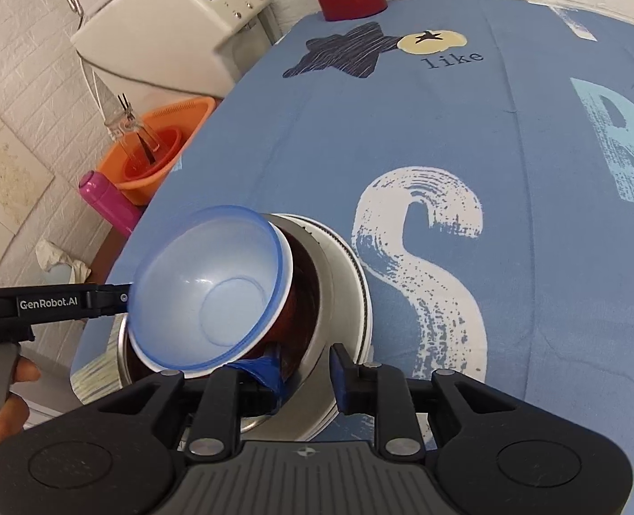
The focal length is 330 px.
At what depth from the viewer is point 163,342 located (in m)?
0.146

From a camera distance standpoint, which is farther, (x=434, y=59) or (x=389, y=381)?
(x=434, y=59)

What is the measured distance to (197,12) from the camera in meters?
0.485

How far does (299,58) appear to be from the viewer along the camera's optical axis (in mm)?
484

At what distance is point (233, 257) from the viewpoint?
0.165 metres

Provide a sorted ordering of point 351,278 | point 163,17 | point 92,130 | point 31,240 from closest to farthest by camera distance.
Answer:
point 351,278
point 163,17
point 31,240
point 92,130

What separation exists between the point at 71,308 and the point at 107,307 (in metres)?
0.022

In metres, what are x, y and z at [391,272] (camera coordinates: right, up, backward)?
(0.053, -0.010, -0.233)

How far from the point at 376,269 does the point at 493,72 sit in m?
0.299

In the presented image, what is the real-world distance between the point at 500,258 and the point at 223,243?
0.180 meters

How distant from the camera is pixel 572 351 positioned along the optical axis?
0.158 m

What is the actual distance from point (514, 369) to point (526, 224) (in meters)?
0.109

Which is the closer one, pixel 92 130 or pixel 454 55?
pixel 454 55

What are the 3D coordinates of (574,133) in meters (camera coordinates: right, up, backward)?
(0.250, 0.123, -0.238)

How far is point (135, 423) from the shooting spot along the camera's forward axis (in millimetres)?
56

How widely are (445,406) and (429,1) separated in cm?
74.4

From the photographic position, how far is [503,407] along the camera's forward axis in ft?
0.218

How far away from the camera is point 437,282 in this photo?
21.7 cm

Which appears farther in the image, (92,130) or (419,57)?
(92,130)

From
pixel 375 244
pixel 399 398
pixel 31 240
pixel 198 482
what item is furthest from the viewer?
pixel 31 240

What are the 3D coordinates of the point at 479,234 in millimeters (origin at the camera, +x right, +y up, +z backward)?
(119, 17, -223)

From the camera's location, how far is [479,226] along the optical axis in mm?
227

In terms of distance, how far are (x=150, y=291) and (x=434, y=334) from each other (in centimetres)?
16.9
